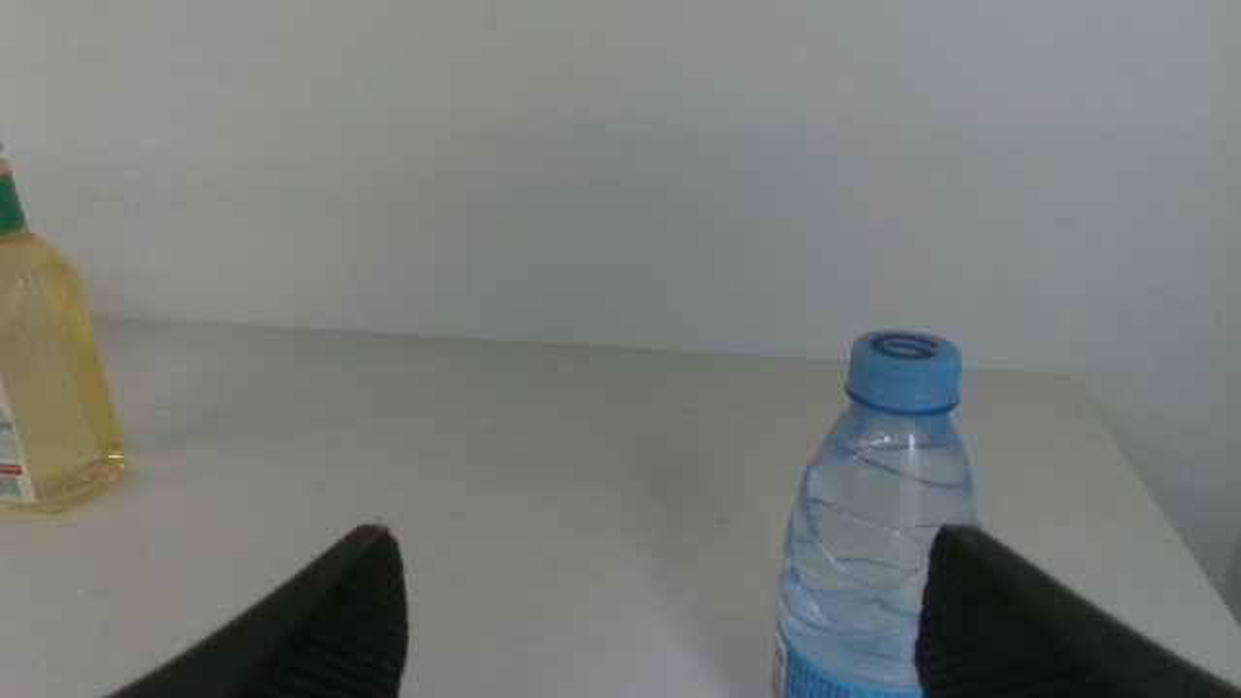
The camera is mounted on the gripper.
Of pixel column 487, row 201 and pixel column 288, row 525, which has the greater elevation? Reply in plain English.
Of pixel column 487, row 201 and pixel column 288, row 525, pixel column 487, row 201 is higher.
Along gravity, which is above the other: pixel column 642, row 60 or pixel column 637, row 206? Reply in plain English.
Of pixel column 642, row 60 and pixel column 637, row 206, pixel column 642, row 60 is higher.
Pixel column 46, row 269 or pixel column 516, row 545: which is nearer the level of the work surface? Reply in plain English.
Of pixel column 46, row 269 and pixel column 516, row 545, pixel column 516, row 545 is lower.
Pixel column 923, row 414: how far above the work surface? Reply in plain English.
Relative to the work surface, the height of pixel column 923, row 414 is 14.9 cm.
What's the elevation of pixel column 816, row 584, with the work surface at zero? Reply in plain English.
Pixel column 816, row 584 is 9.1 cm above the work surface.
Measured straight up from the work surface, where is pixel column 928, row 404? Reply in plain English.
Measured up from the work surface, pixel column 928, row 404 is at 15.2 cm.
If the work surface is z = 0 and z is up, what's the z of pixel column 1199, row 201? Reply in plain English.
Relative to the work surface, the height of pixel column 1199, row 201 is 12.7 cm.
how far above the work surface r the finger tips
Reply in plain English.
The tool tip's height over the work surface is 18.2 cm.
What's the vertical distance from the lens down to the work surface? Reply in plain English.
The lens's height over the work surface is 25.8 cm.
